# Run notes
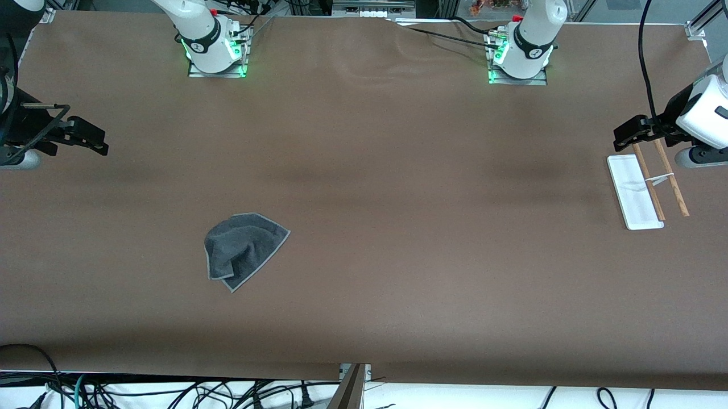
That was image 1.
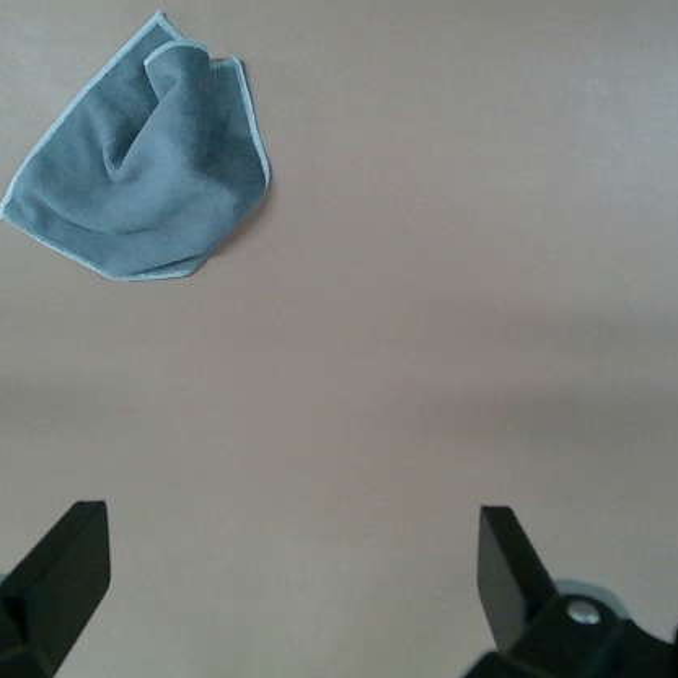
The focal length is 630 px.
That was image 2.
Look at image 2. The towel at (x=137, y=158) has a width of 0.229 m.
